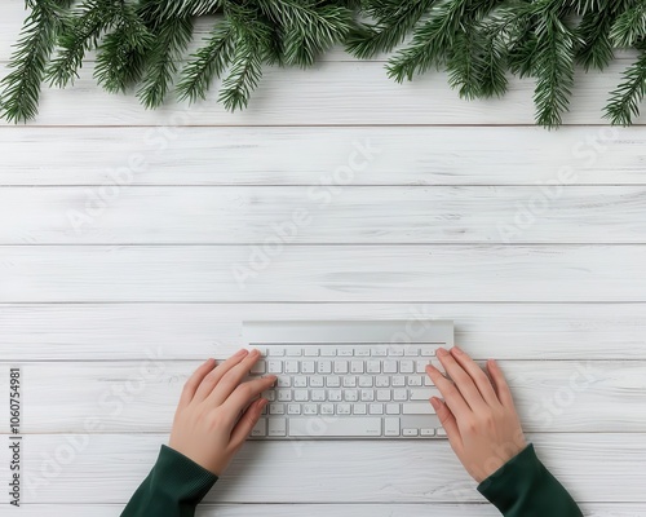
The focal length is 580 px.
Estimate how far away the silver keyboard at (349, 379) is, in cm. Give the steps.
Endpoints: (244, 340), (454, 339)
Physical span ≈ 34.0 cm
Span in pixels = √((454 - 244)² + (340 - 339)²) = 210 px
Distance = focal length × physical span / span in pixels = 580 × 34.0 / 210 = 93.9 cm
